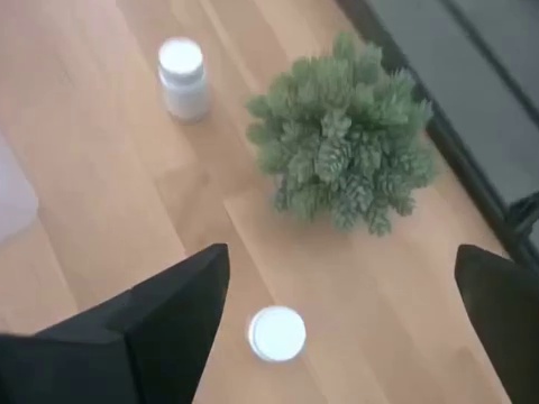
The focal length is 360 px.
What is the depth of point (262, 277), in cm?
31.8
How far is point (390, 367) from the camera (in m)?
0.319
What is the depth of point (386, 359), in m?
0.320
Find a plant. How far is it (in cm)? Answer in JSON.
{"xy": [338, 129], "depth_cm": 23.8}
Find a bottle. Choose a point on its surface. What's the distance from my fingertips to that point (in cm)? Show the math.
Where the fingertips would meet: pixel (339, 263), depth ≈ 10.9 cm
Bottle: pixel (183, 76), depth ≈ 30.0 cm
Ahead = object depth − fingertip depth = 30.0 − 10.9 = 19.1 cm
Right of the fingertips ≈ -11.0 cm
Down from the fingertips ≈ -12.2 cm
Distance = √(ahead² + right² + down²) = √(19.1² + (-11.0)² + (-12.2)²) = 25.2 cm
